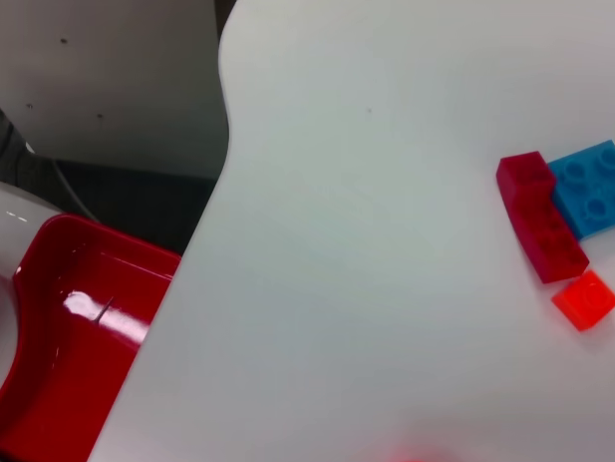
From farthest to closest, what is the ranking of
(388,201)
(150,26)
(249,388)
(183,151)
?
(183,151) > (150,26) > (388,201) > (249,388)

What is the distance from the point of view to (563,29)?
0.263 metres

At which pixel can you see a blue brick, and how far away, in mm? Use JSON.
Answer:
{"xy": [595, 186], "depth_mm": 229}

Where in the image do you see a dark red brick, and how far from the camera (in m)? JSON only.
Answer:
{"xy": [538, 217], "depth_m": 0.225}

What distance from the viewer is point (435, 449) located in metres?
0.207

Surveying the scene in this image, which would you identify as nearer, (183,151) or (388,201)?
(388,201)

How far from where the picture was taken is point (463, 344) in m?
0.219

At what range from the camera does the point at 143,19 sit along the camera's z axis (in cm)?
63.8

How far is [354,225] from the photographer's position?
0.759 ft

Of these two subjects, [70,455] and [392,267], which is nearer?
[392,267]

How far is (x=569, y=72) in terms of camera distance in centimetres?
25.6

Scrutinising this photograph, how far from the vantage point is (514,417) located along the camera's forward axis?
211 millimetres

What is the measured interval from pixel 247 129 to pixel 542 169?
0.377 feet

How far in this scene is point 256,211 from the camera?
0.231 meters

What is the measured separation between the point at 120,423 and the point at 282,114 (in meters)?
0.130

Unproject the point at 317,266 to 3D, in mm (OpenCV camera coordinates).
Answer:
(4, 13, 225)

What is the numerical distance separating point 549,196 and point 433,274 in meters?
0.053

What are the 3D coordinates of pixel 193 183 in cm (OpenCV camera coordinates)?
(-19.8, -8.4, 105.7)

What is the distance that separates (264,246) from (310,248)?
0.017 m
